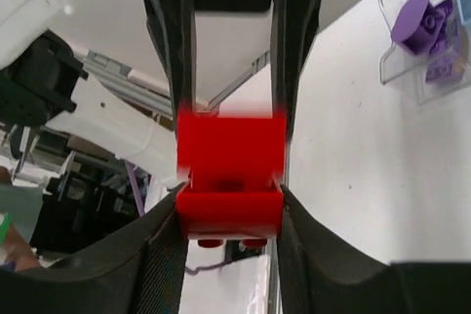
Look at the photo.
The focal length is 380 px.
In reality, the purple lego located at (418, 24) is 5.0cm wide.
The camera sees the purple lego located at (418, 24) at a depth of 40.3cm.
